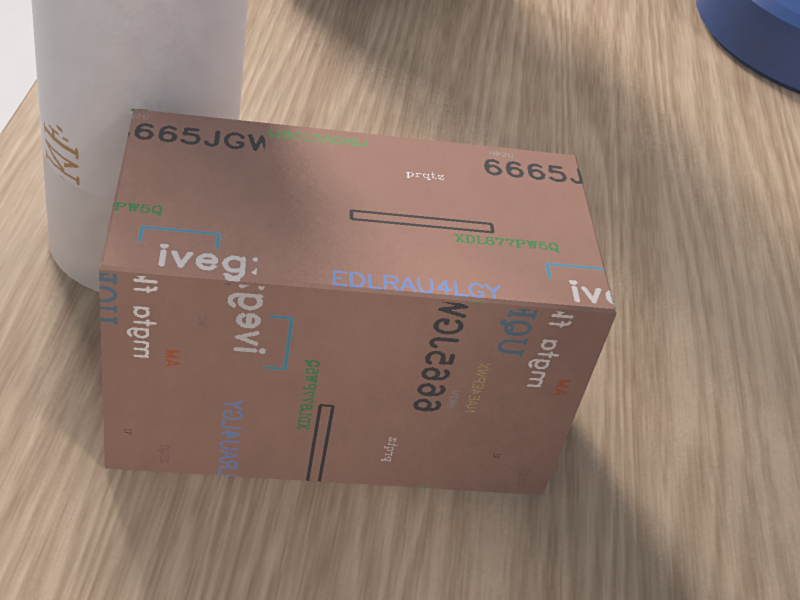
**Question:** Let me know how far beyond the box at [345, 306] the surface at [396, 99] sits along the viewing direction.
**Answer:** 7.7 in

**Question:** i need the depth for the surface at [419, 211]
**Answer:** 11.7 in

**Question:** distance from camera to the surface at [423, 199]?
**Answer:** 11.9 in

